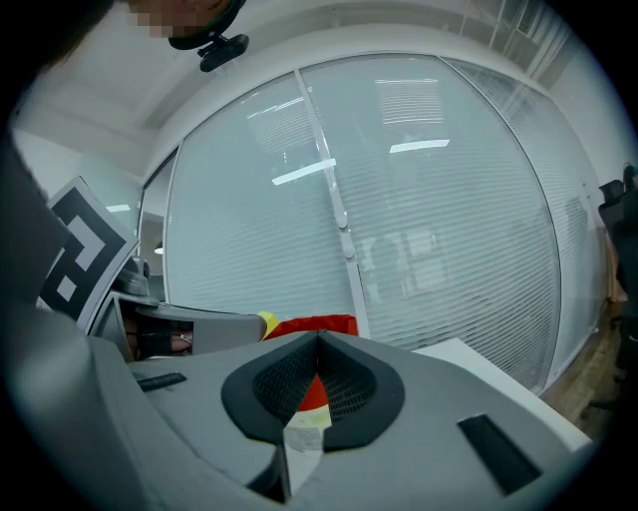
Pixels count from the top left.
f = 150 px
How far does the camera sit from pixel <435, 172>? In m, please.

0.408 meters

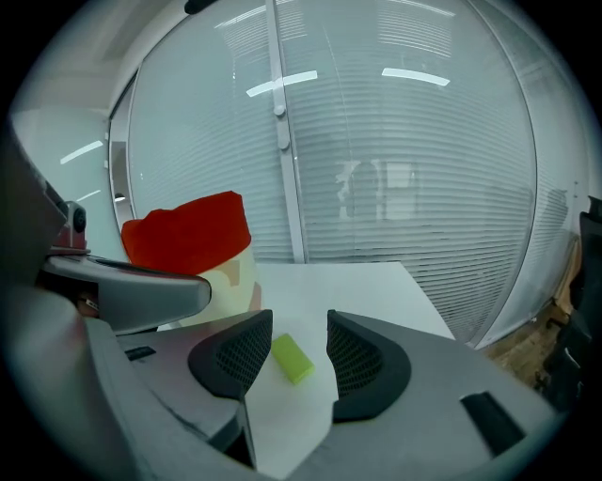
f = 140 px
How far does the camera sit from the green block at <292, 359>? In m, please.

0.139 meters

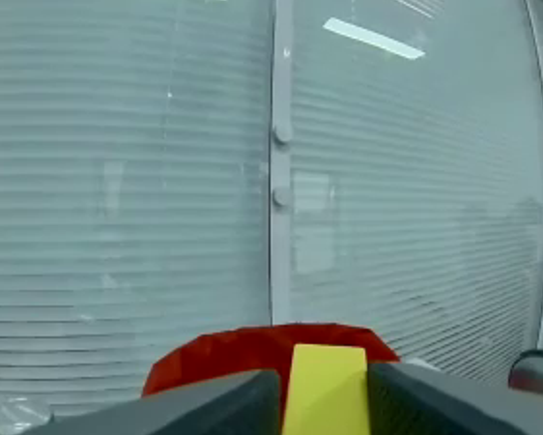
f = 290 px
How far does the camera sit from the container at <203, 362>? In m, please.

0.225 meters

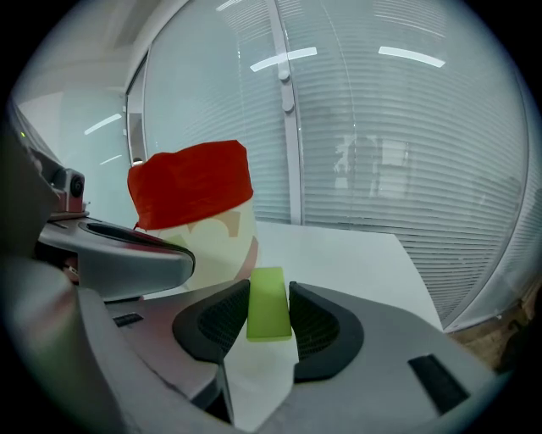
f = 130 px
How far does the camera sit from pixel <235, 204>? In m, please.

0.146 meters

